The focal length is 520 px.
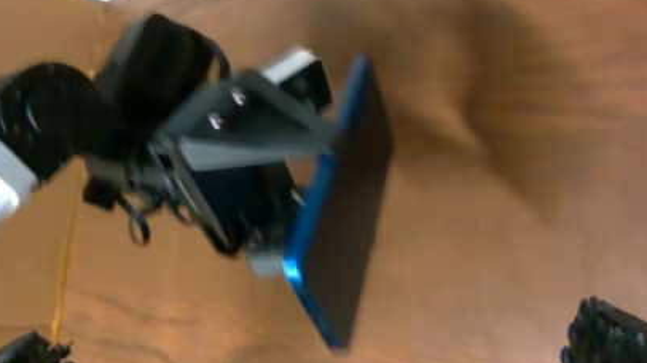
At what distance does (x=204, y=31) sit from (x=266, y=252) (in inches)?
17.74

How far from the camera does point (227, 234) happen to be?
317mm

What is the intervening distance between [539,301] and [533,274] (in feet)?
0.06

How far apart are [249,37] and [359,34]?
0.572ft

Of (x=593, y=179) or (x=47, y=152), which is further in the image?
(x=593, y=179)

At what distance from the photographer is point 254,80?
0.918 ft

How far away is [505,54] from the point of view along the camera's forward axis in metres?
0.38

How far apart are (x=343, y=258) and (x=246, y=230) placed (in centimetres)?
9.8

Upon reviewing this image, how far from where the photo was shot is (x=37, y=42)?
84.0cm

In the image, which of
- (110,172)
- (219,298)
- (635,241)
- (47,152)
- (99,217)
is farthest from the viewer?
(99,217)

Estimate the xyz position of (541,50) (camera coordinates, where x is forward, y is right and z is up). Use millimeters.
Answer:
(363, 149, 91)

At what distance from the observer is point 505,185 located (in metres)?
0.37

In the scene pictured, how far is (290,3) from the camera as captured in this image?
0.56m

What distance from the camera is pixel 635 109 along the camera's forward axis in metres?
0.32

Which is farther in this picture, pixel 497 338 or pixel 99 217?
pixel 99 217

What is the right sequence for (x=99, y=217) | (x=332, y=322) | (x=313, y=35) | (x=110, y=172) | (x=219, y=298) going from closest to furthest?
(x=332, y=322) < (x=110, y=172) < (x=313, y=35) < (x=219, y=298) < (x=99, y=217)

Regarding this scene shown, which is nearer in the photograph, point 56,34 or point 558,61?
point 558,61

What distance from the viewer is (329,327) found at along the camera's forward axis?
23.5 centimetres

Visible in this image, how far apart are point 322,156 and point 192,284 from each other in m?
0.42

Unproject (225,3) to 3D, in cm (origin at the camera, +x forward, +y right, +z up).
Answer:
(65.2, -12.6, 22.8)

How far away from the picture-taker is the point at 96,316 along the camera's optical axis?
2.550ft

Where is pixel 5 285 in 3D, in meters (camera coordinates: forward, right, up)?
(0.822, -0.526, -0.173)

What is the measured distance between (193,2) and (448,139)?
0.47m
